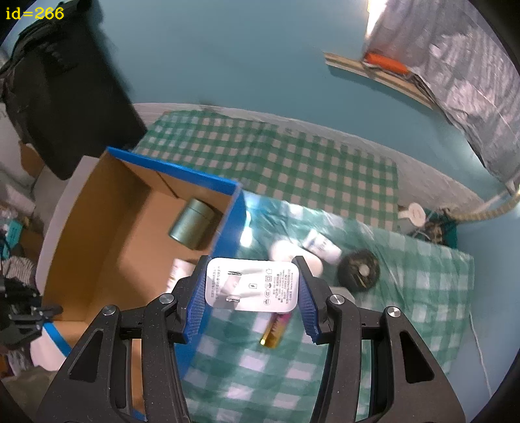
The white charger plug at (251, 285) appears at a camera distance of 4 inches.
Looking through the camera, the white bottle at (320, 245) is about 10 inches away.
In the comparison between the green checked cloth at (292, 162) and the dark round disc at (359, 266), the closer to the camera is the dark round disc.
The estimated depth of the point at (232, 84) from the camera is 26 inches.
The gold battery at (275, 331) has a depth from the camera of 9 inches.
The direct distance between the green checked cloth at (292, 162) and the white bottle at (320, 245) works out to 21 inches.
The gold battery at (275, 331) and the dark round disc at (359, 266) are 5 inches apart.
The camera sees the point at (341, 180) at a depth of 27 inches.
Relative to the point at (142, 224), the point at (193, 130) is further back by 21 inches.
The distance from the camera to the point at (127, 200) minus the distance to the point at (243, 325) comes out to 3 inches.
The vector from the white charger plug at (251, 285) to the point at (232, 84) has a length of 31 inches.
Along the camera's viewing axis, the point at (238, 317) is 9 inches out.
